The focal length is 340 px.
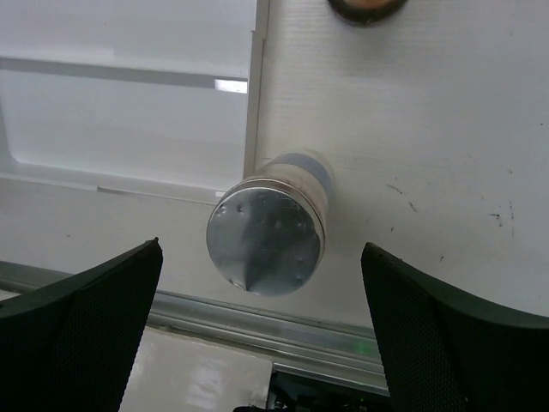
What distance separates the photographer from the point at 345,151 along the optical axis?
0.29 meters

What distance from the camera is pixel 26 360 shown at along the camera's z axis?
0.226 feet

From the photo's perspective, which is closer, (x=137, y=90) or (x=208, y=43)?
(x=208, y=43)

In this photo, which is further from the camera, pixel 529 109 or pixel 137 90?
pixel 137 90

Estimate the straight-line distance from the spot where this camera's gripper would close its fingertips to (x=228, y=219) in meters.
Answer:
0.02

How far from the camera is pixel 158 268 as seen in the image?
147 mm

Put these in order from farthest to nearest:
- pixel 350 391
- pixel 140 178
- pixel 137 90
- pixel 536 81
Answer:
pixel 350 391 > pixel 140 178 > pixel 137 90 > pixel 536 81

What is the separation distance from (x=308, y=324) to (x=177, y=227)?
0.549 ft

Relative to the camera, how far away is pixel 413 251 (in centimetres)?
30.0

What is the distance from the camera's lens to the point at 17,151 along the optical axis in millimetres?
344

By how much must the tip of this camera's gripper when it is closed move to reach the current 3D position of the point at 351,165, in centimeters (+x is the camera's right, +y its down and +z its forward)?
(7.2, -5.6, 13.9)

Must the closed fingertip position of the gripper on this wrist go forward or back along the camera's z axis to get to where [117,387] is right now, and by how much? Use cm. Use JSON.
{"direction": "back", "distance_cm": 4.1}

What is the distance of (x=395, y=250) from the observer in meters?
0.30

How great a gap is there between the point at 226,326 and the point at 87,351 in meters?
0.29

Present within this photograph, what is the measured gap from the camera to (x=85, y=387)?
0.09 m

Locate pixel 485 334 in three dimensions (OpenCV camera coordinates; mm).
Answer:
(39, 23, 62)

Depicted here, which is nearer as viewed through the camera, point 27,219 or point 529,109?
point 529,109

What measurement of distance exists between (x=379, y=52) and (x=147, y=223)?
267 mm

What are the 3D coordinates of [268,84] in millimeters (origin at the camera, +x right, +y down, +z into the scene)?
(-6, -107, 283)

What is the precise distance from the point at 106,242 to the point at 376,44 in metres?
0.33

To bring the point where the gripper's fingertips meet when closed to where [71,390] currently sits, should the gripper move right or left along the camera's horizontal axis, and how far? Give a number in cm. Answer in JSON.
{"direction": "left", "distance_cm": 4.5}

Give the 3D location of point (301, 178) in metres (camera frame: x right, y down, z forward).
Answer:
(0.015, -0.017, 0.183)

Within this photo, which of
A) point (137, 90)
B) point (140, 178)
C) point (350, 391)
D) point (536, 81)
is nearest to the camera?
point (536, 81)

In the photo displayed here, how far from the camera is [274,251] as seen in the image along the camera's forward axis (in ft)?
0.52

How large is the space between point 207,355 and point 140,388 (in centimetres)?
11.4

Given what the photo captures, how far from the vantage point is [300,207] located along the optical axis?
15.1 cm

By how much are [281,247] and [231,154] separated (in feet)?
0.55
